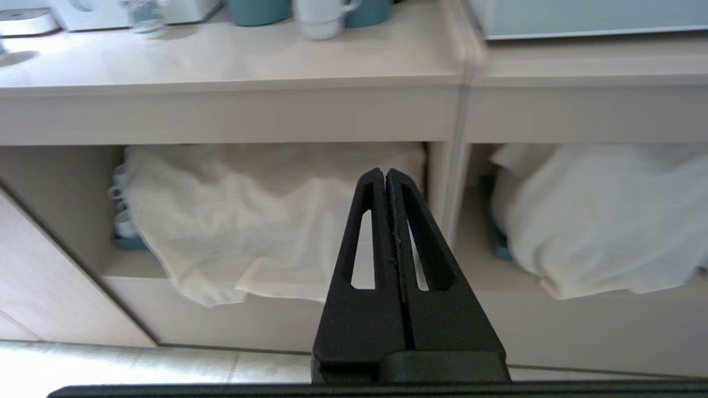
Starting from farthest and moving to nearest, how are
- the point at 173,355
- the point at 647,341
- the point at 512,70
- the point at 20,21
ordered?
1. the point at 173,355
2. the point at 647,341
3. the point at 20,21
4. the point at 512,70

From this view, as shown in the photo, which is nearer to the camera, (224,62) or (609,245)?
(224,62)

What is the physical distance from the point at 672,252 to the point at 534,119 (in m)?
0.51

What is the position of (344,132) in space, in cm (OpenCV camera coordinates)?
(-1.7, -9.5, 52.9)

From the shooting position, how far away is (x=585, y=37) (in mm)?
507

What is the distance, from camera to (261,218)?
2.626ft

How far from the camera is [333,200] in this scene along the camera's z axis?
0.76 metres

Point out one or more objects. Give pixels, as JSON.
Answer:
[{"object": "cup", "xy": [322, 16]}]

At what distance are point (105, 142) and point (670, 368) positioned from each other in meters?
1.40

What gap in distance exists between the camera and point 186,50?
1.911 feet

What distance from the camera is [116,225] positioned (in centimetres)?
90.1

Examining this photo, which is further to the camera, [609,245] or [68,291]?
[68,291]

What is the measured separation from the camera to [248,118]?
523 mm

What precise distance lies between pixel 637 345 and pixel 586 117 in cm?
73.2

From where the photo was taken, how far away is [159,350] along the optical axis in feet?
3.75

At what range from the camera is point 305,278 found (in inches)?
32.09

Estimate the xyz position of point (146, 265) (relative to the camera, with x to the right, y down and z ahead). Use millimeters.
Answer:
(-521, 170, 891)

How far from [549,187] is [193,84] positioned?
630mm
